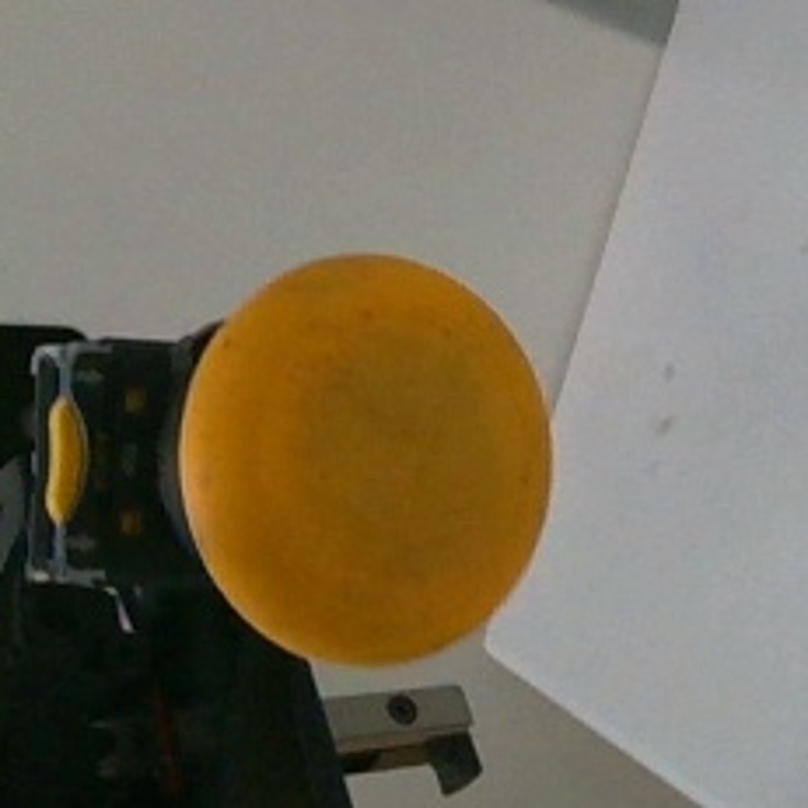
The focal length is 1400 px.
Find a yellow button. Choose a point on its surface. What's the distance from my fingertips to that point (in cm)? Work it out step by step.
Where the fingertips would meet: at (451, 585), depth ≈ 10.0 cm
Yellow button: at (365, 421), depth ≈ 12.4 cm
Forward = object depth - fingertip depth = 12.4 - 10.0 = 2.4 cm
Right of the fingertips ≈ -0.6 cm
Down from the fingertips ≈ -0.9 cm
Distance = √(forward² + right² + down²) = √(2.4² + (-0.6)² + (-0.9)²) = 2.6 cm
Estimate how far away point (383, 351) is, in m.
0.125
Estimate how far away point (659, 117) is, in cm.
82.6
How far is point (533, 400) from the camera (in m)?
0.132
